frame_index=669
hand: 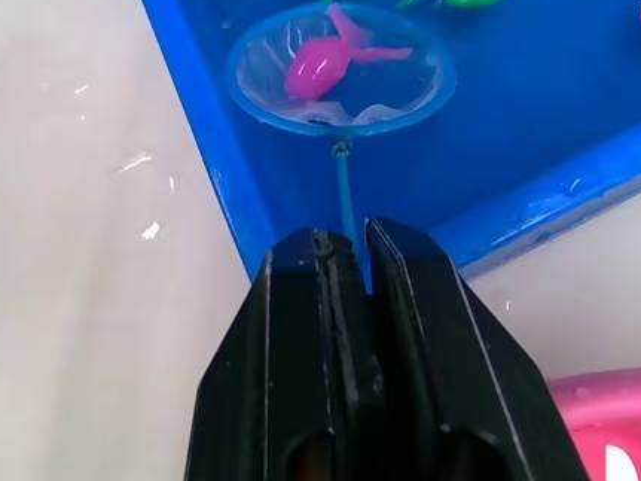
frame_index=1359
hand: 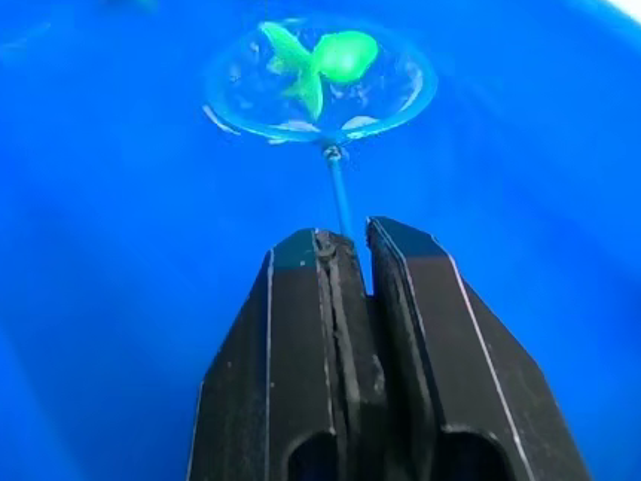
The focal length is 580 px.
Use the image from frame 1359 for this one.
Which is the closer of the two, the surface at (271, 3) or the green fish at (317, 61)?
the green fish at (317, 61)
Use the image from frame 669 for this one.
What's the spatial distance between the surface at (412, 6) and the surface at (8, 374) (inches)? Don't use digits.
nine inches
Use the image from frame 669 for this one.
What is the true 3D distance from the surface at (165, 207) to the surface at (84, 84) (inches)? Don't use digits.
three inches
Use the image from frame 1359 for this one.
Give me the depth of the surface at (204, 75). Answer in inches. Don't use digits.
eight inches
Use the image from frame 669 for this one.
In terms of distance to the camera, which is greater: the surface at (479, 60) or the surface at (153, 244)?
the surface at (153, 244)
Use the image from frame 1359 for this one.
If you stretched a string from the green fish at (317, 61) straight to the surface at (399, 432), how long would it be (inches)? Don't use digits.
five inches
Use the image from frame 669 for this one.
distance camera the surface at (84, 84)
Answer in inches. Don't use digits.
ten inches
